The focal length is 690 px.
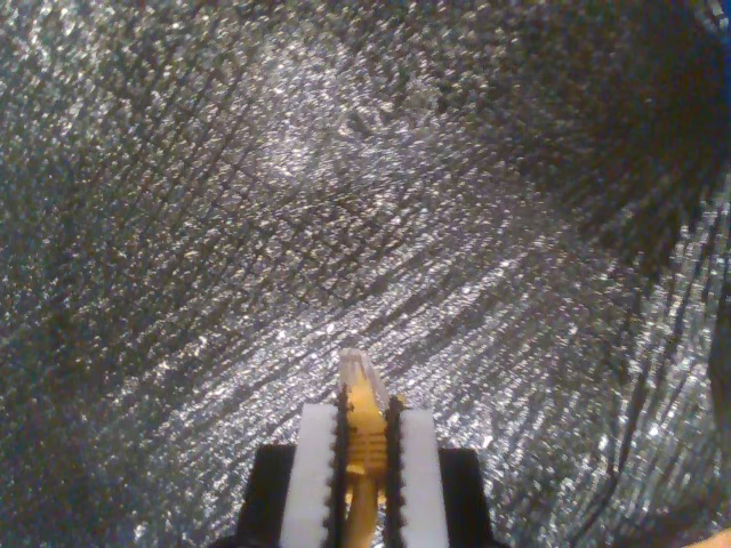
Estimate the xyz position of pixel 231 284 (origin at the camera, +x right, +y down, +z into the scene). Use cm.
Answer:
(-6.2, 0.6, 30.4)

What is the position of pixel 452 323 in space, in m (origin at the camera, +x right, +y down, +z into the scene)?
(0.037, 0.024, 0.325)

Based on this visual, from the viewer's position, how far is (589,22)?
0.30 meters

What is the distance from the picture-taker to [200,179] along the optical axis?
0.29 metres

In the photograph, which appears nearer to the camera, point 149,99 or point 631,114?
point 149,99

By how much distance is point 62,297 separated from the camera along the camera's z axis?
0.29 metres

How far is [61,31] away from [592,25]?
0.714ft

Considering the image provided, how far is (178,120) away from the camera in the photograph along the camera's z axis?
11.21 inches

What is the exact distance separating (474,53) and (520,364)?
0.479 feet

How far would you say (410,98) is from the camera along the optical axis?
0.979 feet

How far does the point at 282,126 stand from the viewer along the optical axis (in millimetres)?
292

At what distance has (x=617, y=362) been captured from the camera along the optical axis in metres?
0.34

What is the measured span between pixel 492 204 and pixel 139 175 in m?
0.15

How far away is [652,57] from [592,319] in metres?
0.12

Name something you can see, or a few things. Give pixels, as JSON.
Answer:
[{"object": "yellow cable", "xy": [362, 428]}]

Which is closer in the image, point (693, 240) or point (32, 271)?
point (32, 271)

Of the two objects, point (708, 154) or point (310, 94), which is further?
point (708, 154)

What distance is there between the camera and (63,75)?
0.27 meters
